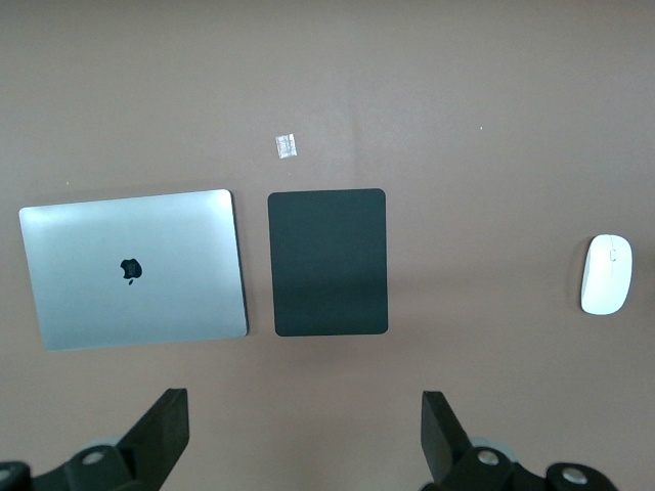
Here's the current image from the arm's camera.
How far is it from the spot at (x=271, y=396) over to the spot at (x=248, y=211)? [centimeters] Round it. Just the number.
28
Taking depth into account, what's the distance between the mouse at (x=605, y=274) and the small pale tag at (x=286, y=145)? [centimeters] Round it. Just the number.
47
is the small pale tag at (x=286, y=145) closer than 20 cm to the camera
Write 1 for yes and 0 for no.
0
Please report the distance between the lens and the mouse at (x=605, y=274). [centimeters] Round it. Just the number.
53
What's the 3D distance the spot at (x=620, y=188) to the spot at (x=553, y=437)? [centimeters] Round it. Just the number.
37
